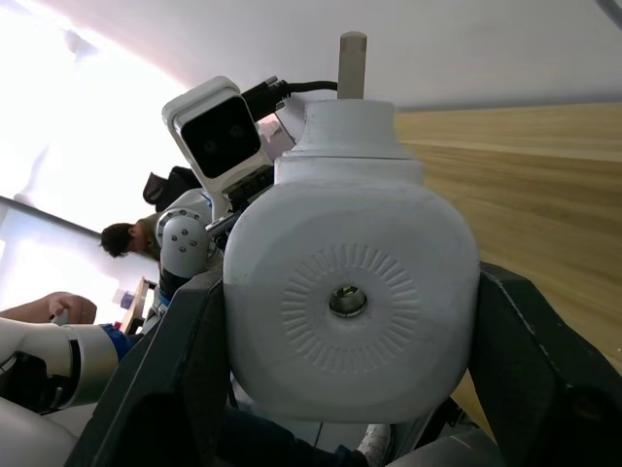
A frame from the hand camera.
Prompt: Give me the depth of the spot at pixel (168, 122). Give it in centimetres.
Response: 21.0 cm or so.

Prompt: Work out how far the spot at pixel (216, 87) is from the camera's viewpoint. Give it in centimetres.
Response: Looks like 21.1 cm.

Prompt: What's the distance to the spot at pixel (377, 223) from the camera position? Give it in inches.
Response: It's about 3.1 in away.

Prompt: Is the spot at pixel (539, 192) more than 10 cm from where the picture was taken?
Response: Yep

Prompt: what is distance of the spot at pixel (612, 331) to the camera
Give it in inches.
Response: 9.8 in.

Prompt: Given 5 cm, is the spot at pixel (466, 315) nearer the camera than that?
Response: Nope

